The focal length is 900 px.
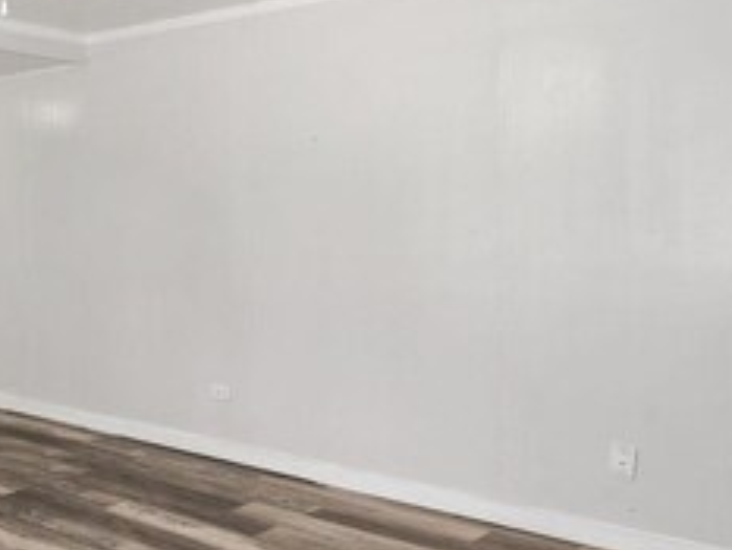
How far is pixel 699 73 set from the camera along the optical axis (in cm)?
389

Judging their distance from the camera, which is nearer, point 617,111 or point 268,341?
point 617,111

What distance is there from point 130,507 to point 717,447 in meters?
2.38

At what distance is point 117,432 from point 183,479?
0.98 metres

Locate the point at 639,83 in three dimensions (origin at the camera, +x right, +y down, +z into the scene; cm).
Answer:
(102, -78, 399)

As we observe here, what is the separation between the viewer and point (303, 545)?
3839mm

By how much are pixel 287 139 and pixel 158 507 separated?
1.97m

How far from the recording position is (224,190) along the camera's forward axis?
496 cm

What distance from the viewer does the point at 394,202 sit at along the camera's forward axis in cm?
451

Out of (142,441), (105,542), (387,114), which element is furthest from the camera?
(142,441)

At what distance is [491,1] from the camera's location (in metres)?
4.25

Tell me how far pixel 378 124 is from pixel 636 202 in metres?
1.19

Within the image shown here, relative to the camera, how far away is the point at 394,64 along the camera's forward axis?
14.7ft

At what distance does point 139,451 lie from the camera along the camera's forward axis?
511 cm

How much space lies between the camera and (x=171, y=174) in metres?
5.13

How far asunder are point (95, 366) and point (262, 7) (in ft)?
7.92

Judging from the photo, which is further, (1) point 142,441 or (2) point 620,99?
(1) point 142,441

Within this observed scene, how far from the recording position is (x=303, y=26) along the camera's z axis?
15.4 feet

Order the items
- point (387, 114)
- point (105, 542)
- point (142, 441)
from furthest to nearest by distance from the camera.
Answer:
point (142, 441) → point (387, 114) → point (105, 542)

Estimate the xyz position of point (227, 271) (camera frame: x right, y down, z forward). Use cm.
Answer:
(-78, -2, 497)

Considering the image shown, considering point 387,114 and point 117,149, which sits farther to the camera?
point 117,149

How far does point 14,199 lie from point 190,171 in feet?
5.11

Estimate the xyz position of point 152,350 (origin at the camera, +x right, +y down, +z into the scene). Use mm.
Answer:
(-1277, 452, 5258)
